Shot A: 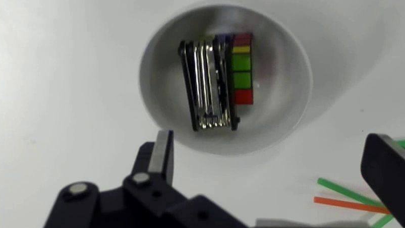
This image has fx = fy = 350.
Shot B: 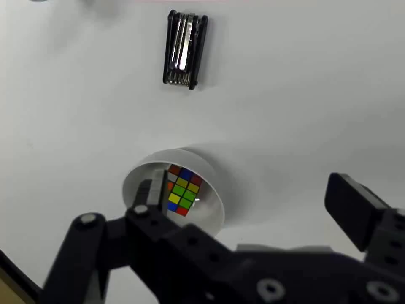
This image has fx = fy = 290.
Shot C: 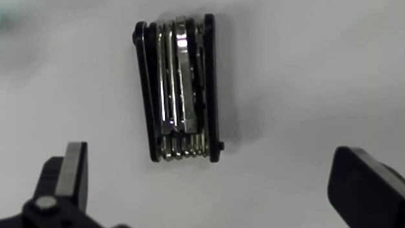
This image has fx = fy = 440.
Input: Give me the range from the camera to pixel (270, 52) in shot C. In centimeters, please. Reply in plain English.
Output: The range from the camera to pixel (270, 52) in shot C is 27.2 centimetres.
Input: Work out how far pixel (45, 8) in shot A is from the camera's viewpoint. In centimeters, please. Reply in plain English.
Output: Along the camera's viewing axis, pixel (45, 8) in shot A is 37.3 centimetres out.
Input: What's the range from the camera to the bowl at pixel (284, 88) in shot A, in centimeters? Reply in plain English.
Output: In camera coordinates, the bowl at pixel (284, 88) in shot A has a depth of 36.0 centimetres.
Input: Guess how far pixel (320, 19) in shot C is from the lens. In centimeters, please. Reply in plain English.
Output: The depth of pixel (320, 19) in shot C is 26.3 centimetres.
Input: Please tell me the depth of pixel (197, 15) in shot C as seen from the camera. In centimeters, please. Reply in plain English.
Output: In camera coordinates, pixel (197, 15) in shot C has a depth of 26.5 centimetres.
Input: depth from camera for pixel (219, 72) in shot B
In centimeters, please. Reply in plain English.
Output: Pixel (219, 72) in shot B lies at roughly 37.7 centimetres from the camera.
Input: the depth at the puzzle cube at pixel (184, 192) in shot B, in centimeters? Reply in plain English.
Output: In camera coordinates, the puzzle cube at pixel (184, 192) in shot B has a depth of 41.5 centimetres.
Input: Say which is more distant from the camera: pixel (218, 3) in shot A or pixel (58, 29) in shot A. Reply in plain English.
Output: Out of pixel (218, 3) in shot A and pixel (58, 29) in shot A, the one further from the camera is pixel (58, 29) in shot A.
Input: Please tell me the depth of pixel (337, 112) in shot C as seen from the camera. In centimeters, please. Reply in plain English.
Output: Pixel (337, 112) in shot C appears at a camera distance of 28.4 centimetres.
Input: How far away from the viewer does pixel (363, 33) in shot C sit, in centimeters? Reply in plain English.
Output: Pixel (363, 33) in shot C has a depth from the camera of 26.5 centimetres.
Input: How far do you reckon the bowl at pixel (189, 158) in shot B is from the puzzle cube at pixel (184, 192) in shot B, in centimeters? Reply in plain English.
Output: The puzzle cube at pixel (184, 192) in shot B lies at a distance from the bowl at pixel (189, 158) in shot B of about 5.4 centimetres.
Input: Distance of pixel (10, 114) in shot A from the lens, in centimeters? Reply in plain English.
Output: Pixel (10, 114) in shot A is at a depth of 45.9 centimetres.
